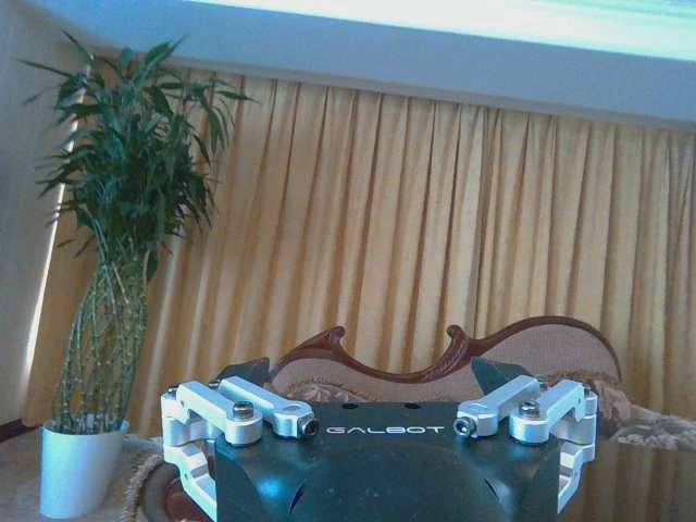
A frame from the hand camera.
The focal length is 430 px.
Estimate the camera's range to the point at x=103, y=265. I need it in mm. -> Approximately 1820 millimetres
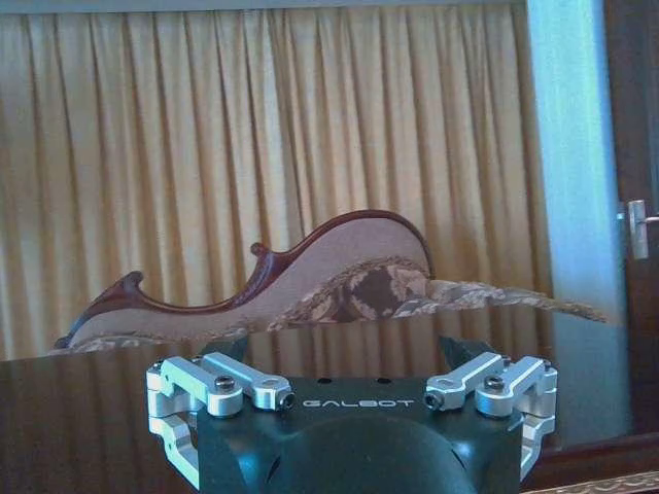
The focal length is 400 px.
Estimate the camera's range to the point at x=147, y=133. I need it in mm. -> Approximately 2234 millimetres
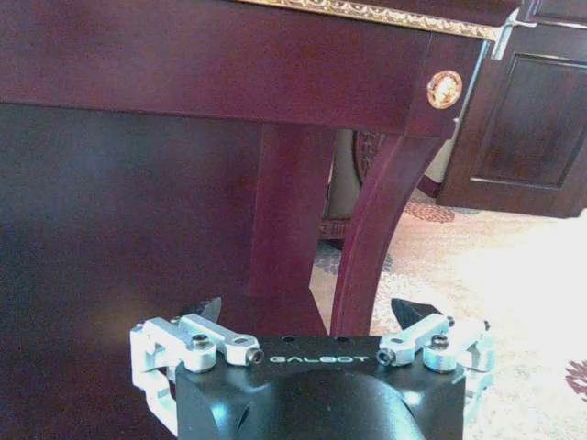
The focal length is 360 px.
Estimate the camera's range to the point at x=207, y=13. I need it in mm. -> Approximately 335 millimetres
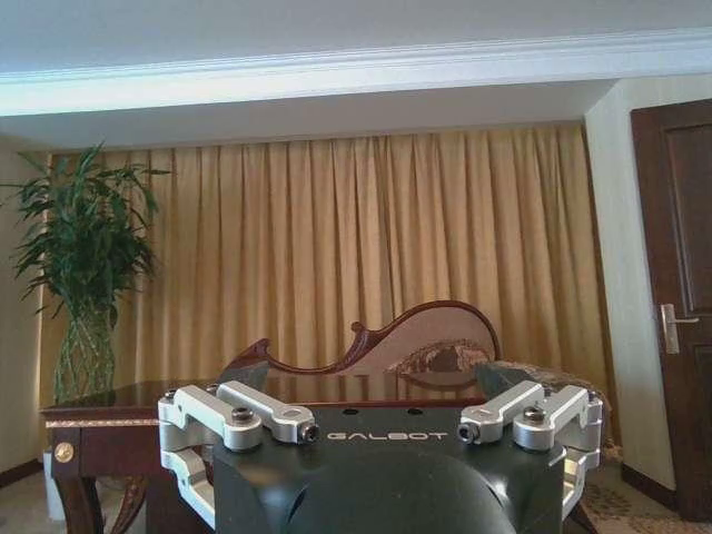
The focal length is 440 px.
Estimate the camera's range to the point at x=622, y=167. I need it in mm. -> Approximately 2352 millimetres
